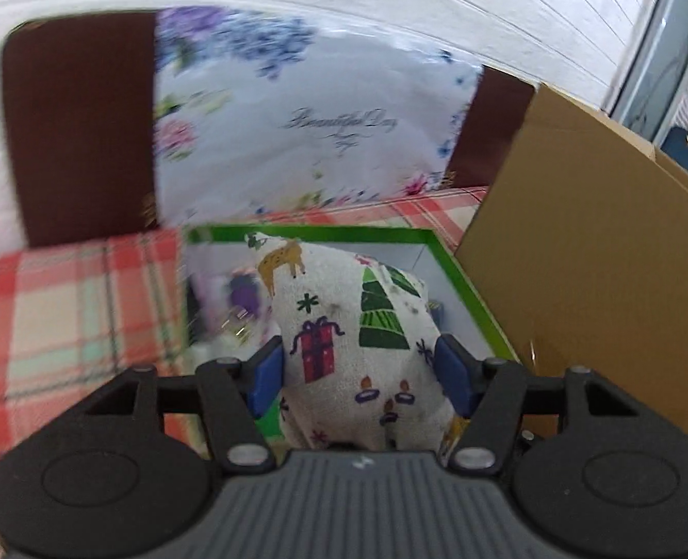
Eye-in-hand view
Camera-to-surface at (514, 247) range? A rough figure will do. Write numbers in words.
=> thirty-two centimetres
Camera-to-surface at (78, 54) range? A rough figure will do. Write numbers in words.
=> twenty-four centimetres
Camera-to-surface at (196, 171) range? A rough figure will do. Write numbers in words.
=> thirty-nine centimetres
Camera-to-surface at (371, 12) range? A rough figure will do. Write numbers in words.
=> thirty-eight centimetres
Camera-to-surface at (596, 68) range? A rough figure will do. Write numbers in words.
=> seventy-three centimetres
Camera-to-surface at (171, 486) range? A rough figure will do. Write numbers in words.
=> five centimetres
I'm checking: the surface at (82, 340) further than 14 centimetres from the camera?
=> yep
